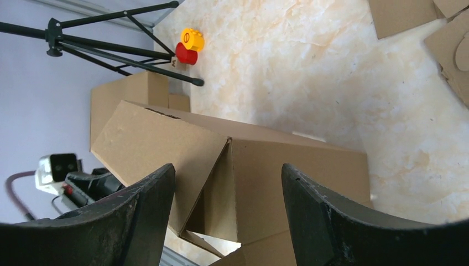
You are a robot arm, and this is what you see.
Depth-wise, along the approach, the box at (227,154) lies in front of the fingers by 0.006m.
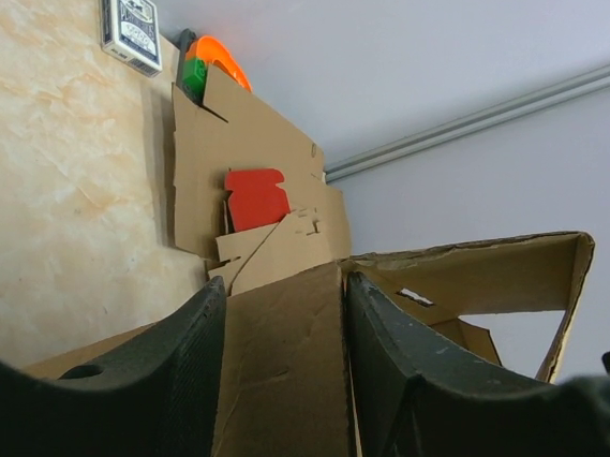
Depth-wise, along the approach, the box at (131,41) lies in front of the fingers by 0.364m.
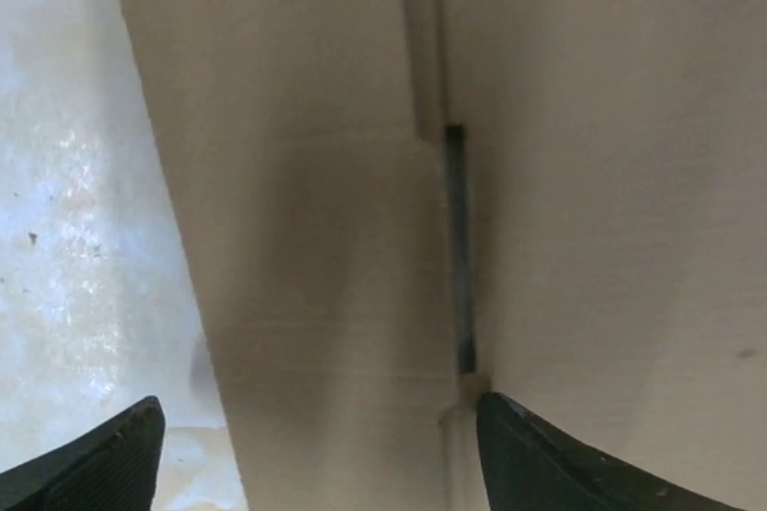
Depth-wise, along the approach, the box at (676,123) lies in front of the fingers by 0.035m.
